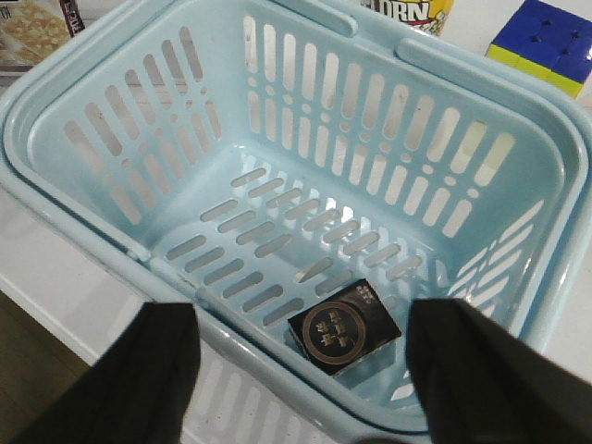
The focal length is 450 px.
**Question:** Imagine someone sliding the puzzle cube seen at <546, 41> over to the black tissue packet seen at <350, 324>. Right or left, in the image?
**Answer:** Left

**Question:** The puzzle cube seen at <546, 41> won't move. To reach it, does the black tissue packet seen at <350, 324> go up or down in the image?
**Answer:** Up

**Question:** Is the black tissue packet seen at <350, 324> small enough across to fit between gripper fingers set to 100 mm? (yes/no)
**Answer:** Yes

